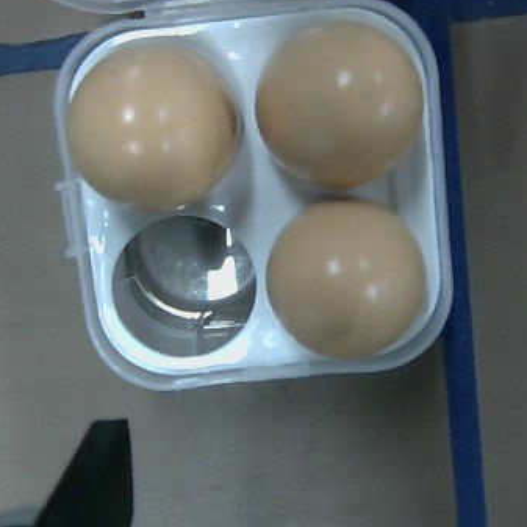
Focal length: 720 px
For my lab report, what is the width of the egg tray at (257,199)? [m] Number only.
0.102
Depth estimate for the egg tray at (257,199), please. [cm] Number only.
19.6
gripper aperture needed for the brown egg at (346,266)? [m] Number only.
0.039
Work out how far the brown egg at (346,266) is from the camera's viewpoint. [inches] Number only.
6.9
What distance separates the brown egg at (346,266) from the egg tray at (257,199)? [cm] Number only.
3.5
